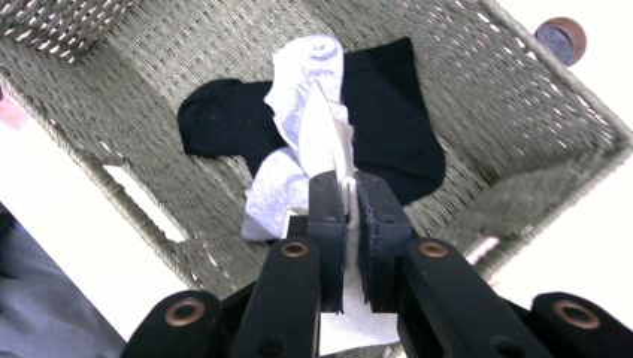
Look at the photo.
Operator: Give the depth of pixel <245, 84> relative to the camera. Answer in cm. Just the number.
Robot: 30.6
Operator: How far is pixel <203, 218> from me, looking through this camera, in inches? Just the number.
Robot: 12.0
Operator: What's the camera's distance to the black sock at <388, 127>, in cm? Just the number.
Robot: 30.0
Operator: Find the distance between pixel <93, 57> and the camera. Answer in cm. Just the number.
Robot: 32.6
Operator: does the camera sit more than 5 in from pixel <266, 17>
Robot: yes
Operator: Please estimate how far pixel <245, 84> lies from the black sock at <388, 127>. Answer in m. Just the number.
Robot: 0.141
